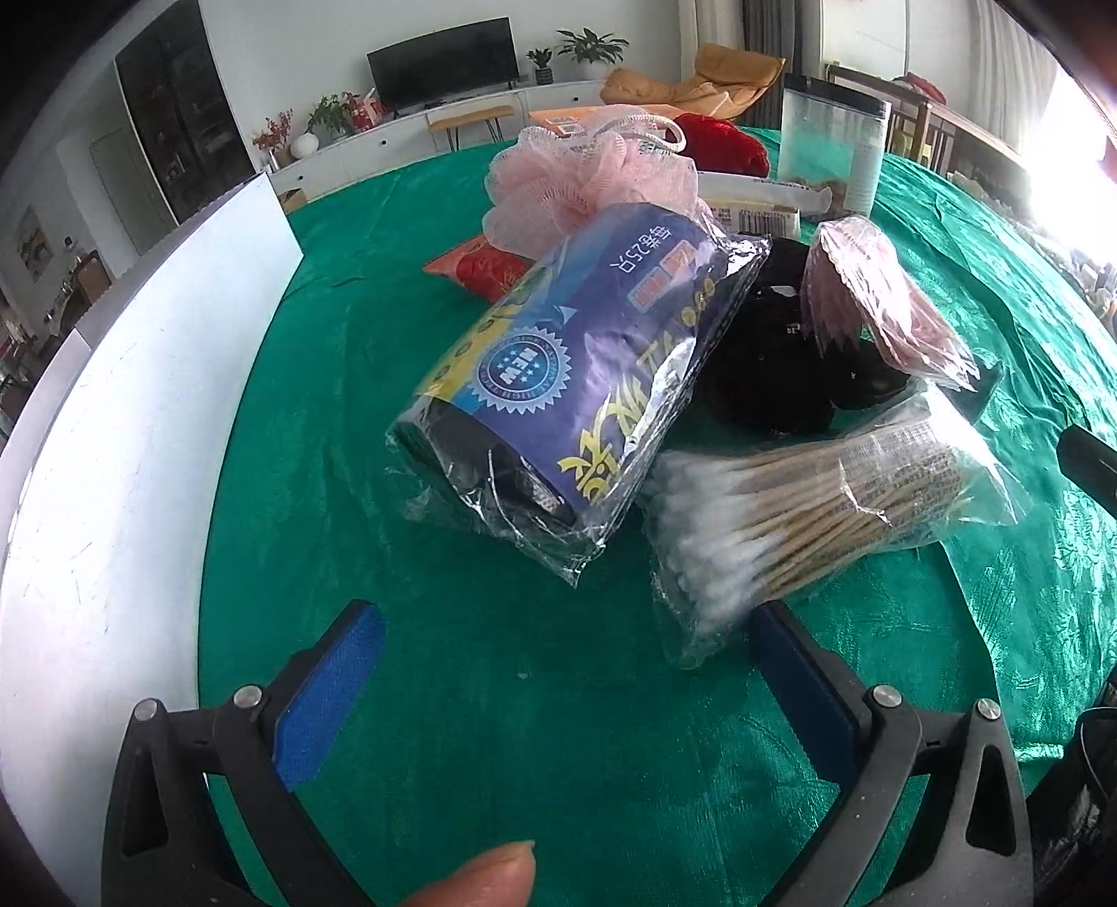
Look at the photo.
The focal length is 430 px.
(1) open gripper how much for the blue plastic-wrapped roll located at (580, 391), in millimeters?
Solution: 55 millimeters
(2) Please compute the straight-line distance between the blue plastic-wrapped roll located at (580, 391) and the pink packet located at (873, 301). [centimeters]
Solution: 7.7 centimeters
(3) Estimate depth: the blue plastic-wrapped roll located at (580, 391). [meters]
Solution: 0.091 meters
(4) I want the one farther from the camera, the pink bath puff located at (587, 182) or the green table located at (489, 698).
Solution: the pink bath puff
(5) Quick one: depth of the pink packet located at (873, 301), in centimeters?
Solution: 7.8 centimeters
